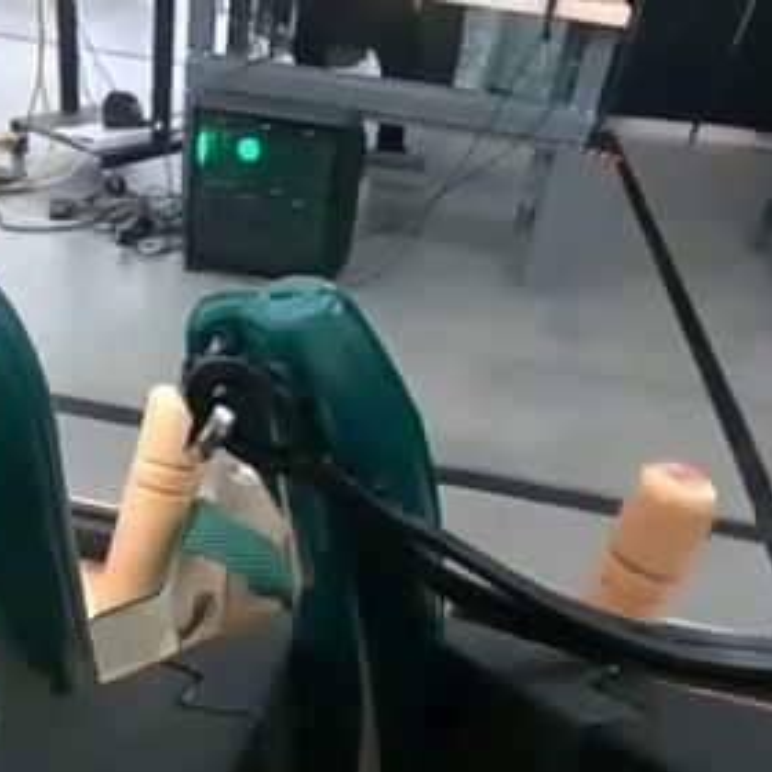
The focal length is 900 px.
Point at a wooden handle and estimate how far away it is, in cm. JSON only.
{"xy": [646, 555], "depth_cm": 18.9}
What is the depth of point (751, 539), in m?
2.008
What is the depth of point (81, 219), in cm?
301.1
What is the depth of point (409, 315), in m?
2.750
